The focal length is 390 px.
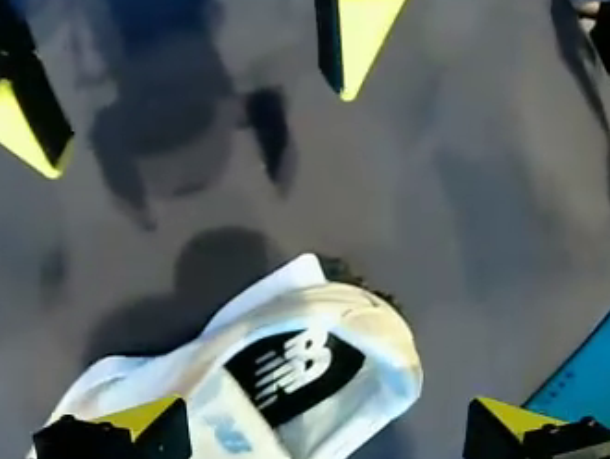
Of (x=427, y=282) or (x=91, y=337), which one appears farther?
(x=427, y=282)

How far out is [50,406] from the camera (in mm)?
215

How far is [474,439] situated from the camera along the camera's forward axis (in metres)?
0.091

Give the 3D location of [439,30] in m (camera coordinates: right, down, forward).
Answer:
(0.112, -0.174, 0.290)

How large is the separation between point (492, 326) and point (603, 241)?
0.598ft

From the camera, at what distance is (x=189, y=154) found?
0.245 metres

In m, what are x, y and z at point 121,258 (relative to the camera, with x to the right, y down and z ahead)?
(-0.120, 0.017, 0.233)

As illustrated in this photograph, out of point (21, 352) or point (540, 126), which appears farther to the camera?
point (540, 126)

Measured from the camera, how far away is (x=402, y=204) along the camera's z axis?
27.5 centimetres

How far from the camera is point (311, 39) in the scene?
0.266m

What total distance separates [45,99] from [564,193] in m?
0.395

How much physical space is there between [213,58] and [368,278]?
190 millimetres

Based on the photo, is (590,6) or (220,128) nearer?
(220,128)

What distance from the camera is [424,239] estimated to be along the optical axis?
0.278 meters

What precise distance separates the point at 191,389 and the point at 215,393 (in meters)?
0.020

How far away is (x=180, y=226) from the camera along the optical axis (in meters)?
0.242

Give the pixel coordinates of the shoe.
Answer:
(267, 408)

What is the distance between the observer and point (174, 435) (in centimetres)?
9.1
